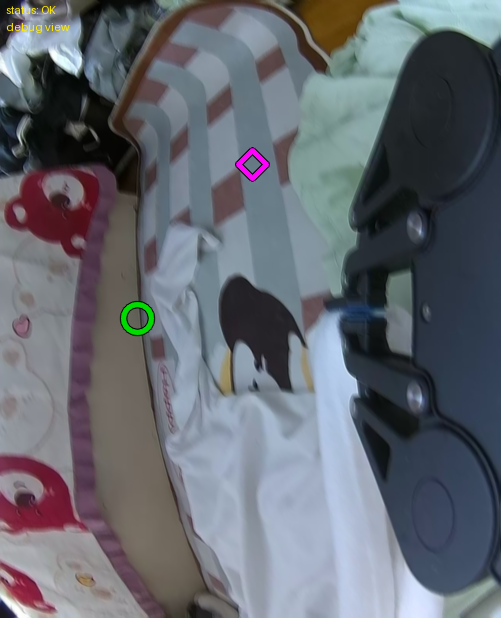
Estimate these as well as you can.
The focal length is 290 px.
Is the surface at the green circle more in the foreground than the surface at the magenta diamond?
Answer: no
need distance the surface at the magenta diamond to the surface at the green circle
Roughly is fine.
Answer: 16 in
